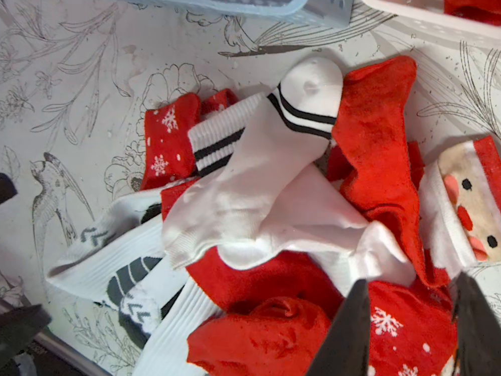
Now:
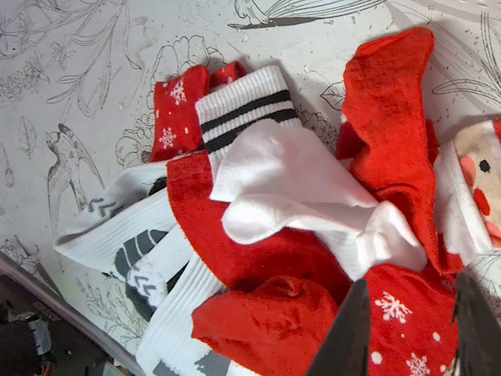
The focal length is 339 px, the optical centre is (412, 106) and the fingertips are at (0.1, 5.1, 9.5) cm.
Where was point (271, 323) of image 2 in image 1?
[268, 343]
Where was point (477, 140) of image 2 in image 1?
[459, 160]
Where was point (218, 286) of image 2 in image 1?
[213, 310]
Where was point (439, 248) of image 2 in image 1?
[426, 263]
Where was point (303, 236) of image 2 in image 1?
[297, 257]
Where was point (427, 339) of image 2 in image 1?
[417, 350]
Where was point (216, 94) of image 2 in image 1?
[209, 122]
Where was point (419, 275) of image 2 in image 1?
[408, 290]
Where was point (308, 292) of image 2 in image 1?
[303, 312]
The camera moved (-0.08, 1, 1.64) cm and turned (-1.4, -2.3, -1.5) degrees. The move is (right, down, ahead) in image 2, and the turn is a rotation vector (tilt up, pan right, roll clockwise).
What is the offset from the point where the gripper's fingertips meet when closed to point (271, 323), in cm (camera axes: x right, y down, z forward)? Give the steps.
Same point in image 1: (268, 343)
Lens distortion: small
Without the rotation = (268, 343) rotated by (1.4, 2.3, 1.5) degrees = (280, 324)
Parallax in x = 280 - 271 = 9 px, too small to triangulate
Depth by eye ≈ 20.5 cm
Right of the camera ≈ -8.5 cm
Down from the camera ≈ 12.3 cm
From the fingertips = (right, down, depth) - fingertips = (-8.5, 12.3, 20.5) - (0.1, 5.1, 9.5) = (-8.6, 7.2, 11.0) cm
Between the fingers? no
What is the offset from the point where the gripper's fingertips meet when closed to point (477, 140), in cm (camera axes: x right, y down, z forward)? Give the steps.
Same point in image 1: (459, 160)
Lens distortion: small, but non-square pixels can throw off triangulation
Depth by eye ≈ 22.7 cm
Right of the camera = (x - centre x) * depth / focal length = (477 - 412) * 22.7 / 339 = 4.4 cm
Down from the camera = (y - centre y) * depth / focal length = (140 - 106) * 22.7 / 339 = 2.3 cm
From the fingertips = (right, down, depth) - fingertips = (4.4, 2.3, 22.7) - (0.1, 5.1, 9.5) = (4.3, -2.8, 13.2) cm
Between the fingers? no
